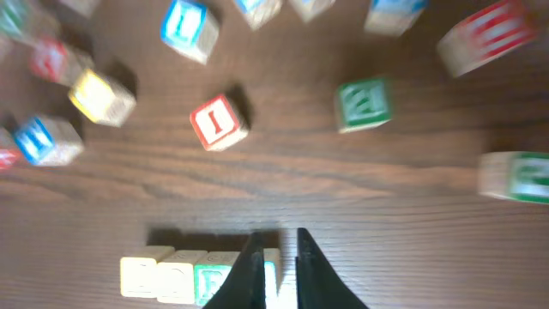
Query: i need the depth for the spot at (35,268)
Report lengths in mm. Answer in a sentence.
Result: The distance between the camera and the spot at (35,268) comes out to 266 mm.
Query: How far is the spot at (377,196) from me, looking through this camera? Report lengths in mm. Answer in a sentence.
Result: Along the camera's viewing axis, the spot at (377,196) is 214 mm out.
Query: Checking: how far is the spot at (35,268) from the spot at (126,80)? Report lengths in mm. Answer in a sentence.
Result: Going straight from the spot at (35,268) to the spot at (126,80) covers 202 mm.
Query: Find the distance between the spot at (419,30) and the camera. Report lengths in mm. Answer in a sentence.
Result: The distance from the camera to the spot at (419,30) is 211 mm.
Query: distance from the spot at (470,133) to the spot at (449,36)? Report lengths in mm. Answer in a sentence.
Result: The distance separating the spot at (470,133) and the spot at (449,36) is roughly 72 mm.
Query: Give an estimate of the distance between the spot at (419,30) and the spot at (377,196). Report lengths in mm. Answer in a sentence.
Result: distance from the spot at (419,30) to the spot at (377,196) is roughly 131 mm
